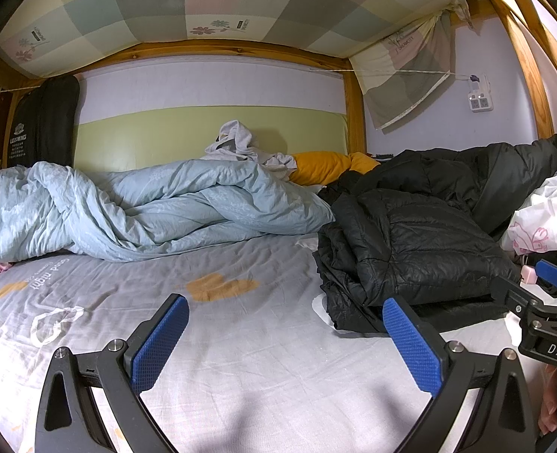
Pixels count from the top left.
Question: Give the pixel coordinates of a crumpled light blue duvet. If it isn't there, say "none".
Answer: (142,207)

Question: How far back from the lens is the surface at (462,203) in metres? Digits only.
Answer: 0.314

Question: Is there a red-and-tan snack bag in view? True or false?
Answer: False.

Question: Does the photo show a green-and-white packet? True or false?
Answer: False.

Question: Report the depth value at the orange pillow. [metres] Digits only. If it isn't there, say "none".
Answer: 0.976

